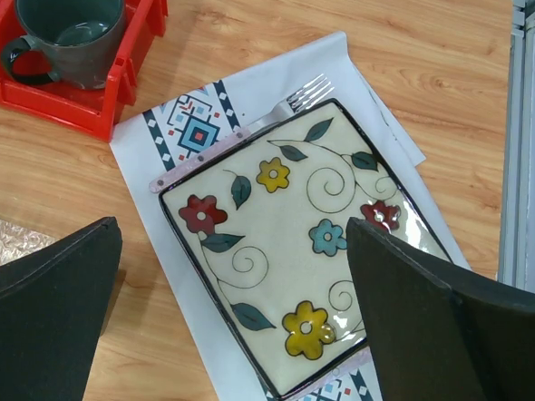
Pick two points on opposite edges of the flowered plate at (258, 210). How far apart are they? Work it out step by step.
True size ≈ 21.3 cm
Edge pixels: (216, 303), (398, 182)
Size in pixels = sqrt((398 - 216)^2 + (303 - 182)^2) = 219 px
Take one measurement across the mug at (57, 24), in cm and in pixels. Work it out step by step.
True size ≈ 8.5 cm
Edge pixels: (18, 21), (124, 30)
Size in pixels = sqrt((124 - 18)^2 + (30 - 21)^2) = 106 px
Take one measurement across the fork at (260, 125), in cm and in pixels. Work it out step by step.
True size ≈ 21.9 cm
Edge pixels: (155, 193), (330, 81)
Size in pixels = sqrt((330 - 155)^2 + (193 - 81)^2) = 208 px
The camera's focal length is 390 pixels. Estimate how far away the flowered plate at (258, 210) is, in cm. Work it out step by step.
Depth = focal length * true size / size in pixels = 390 * 21.3 / 219 = 37.9 cm
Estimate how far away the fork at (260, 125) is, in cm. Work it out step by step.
Depth = focal length * true size / size in pixels = 390 * 21.9 / 208 = 41.1 cm
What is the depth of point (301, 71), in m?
0.42
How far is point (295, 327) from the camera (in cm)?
34.9
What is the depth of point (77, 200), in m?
0.38
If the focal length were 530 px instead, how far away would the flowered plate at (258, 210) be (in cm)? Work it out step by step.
Depth = focal length * true size / size in pixels = 530 * 21.3 / 219 = 51.5 cm
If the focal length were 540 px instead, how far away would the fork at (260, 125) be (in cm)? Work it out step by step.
Depth = focal length * true size / size in pixels = 540 * 21.9 / 208 = 56.9 cm
